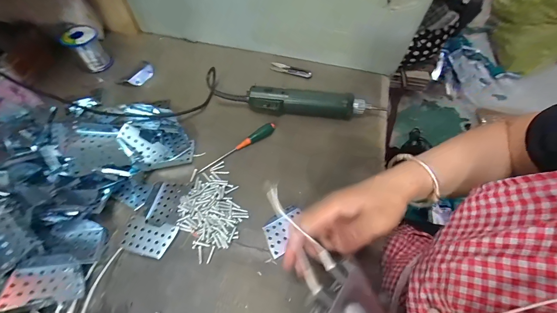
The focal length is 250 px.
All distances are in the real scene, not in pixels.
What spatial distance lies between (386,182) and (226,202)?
0.723 ft

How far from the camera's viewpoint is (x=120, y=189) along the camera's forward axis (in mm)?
375

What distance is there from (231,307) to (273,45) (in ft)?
1.859

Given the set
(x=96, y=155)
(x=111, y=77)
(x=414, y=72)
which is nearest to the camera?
(x=96, y=155)

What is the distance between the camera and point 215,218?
0.351 meters

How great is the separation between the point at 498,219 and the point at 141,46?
2.236 ft

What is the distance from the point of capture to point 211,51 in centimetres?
52.6

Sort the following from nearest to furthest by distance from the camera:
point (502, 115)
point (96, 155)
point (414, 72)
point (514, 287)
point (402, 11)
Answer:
point (514, 287) → point (96, 155) → point (402, 11) → point (414, 72) → point (502, 115)

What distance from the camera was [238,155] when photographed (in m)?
0.415

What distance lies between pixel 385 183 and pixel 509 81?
218.8cm

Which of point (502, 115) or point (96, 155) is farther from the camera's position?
point (502, 115)

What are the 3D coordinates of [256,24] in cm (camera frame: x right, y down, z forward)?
(-5.3, -31.5, 60.1)

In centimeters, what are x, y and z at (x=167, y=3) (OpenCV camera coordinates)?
(-24.7, -34.2, 56.3)

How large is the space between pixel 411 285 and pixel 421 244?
17.6cm

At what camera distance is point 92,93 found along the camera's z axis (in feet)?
1.586

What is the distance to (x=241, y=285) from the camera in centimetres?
31.6

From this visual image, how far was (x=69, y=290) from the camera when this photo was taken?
292 millimetres

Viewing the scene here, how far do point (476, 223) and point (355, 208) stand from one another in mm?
124

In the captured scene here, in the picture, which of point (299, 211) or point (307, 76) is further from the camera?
point (307, 76)

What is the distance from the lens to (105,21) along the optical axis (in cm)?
57.6

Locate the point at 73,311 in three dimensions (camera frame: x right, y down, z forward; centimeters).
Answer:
(-23.3, 17.6, 28.7)

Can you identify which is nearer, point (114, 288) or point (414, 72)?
point (114, 288)

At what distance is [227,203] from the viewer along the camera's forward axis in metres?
0.369
